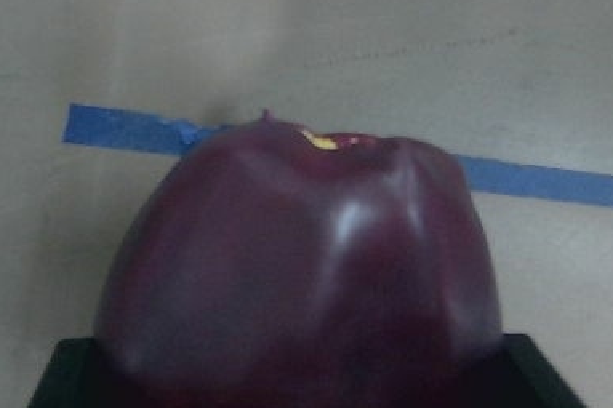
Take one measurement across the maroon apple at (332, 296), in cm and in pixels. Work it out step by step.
Real span ≈ 8.4 cm
Endpoints: (103, 296), (496, 296)
Apparent span = 496 − 103 = 393 px
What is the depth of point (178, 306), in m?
0.142
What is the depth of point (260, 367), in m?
0.139
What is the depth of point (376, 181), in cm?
14.9
